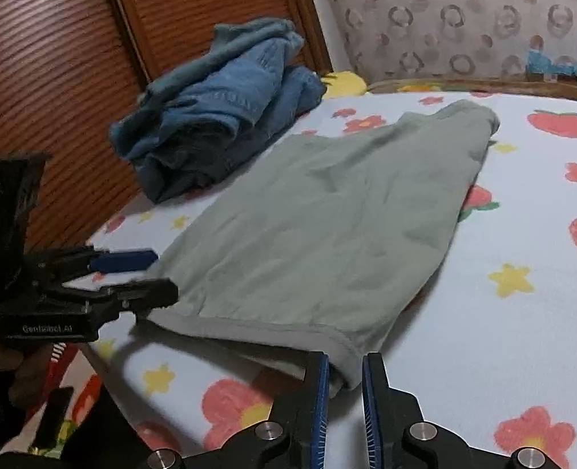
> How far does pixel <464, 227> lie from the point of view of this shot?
7.6 inches
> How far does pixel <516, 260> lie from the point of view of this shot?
6.3 inches
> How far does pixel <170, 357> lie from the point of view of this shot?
7.8 inches
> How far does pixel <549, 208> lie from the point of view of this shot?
7.0 inches
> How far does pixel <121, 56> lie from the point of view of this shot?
31.2 inches
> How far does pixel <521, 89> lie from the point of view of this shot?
41.7 inches
